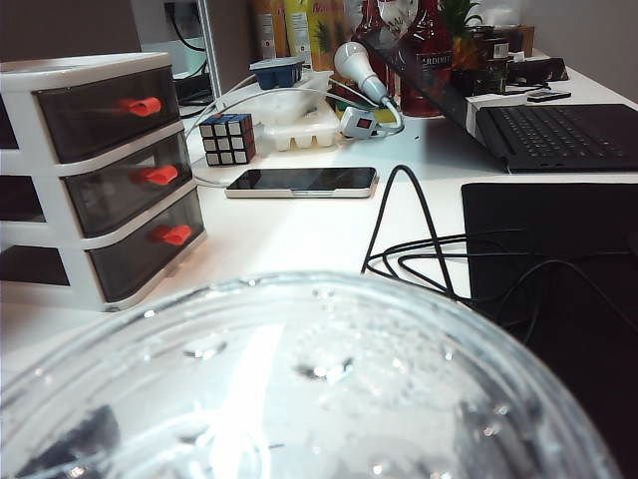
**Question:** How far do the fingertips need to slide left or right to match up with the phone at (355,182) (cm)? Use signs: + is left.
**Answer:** -3.6

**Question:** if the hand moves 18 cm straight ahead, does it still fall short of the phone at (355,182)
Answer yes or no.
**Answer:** yes

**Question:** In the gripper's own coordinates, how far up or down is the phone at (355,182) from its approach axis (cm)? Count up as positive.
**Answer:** -10.5

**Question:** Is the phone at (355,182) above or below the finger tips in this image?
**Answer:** above

